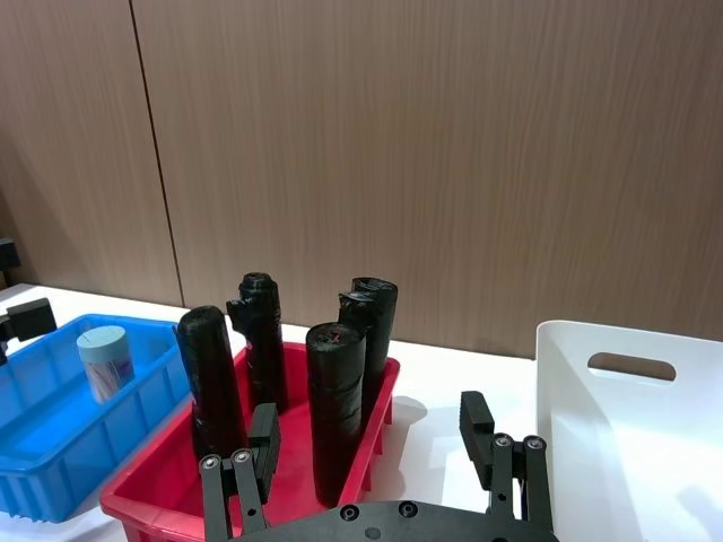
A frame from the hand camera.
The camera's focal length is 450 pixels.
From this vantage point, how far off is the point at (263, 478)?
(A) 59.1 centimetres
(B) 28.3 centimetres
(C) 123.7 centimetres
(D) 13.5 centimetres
D

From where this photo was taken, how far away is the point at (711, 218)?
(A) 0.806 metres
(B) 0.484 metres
B

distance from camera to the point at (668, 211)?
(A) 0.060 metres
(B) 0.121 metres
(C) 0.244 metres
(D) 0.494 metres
D

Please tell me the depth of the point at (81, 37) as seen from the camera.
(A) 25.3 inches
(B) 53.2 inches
A

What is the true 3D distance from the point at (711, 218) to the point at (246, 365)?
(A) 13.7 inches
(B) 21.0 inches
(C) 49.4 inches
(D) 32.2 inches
B

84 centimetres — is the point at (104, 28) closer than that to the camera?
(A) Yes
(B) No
A

